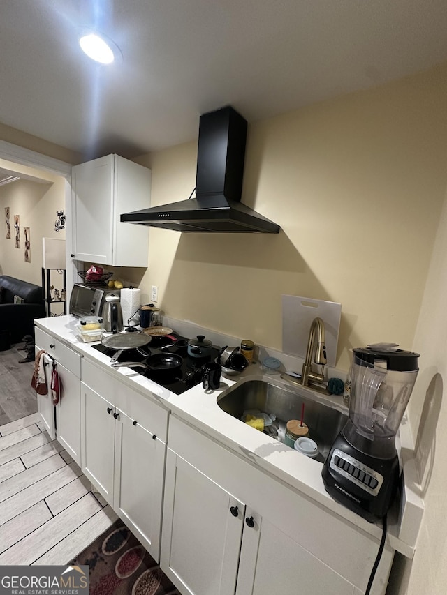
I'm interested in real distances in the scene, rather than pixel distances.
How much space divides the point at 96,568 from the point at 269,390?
1187 millimetres

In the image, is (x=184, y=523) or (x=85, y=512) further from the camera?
(x=85, y=512)

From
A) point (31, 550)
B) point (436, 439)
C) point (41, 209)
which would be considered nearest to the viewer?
point (436, 439)

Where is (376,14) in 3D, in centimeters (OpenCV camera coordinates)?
(49, -92, 77)

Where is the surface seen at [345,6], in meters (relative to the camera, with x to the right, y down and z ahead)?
(0.39, -0.92, 0.75)

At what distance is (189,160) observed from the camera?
171 centimetres

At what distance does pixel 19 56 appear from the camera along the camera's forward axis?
1.08 meters

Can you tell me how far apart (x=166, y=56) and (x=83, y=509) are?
2398mm

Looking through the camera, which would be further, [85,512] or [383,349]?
[85,512]

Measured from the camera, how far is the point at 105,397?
1.32m

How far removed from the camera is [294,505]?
2.35ft

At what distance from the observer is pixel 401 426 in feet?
2.89

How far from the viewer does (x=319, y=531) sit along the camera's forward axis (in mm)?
678

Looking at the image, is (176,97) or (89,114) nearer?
(176,97)

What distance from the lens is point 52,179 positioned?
11.1 feet

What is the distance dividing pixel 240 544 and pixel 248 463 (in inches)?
12.6

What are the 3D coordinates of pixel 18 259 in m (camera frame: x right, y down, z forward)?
(-3.80, -0.71, 4.41)

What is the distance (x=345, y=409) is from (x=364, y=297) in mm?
523

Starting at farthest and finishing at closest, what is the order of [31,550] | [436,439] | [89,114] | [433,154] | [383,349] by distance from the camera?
1. [89,114]
2. [31,550]
3. [433,154]
4. [383,349]
5. [436,439]

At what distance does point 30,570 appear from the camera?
3.67 feet

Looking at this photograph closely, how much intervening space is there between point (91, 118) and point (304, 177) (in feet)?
4.65

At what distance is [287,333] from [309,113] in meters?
1.17

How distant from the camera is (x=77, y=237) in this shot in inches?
83.9
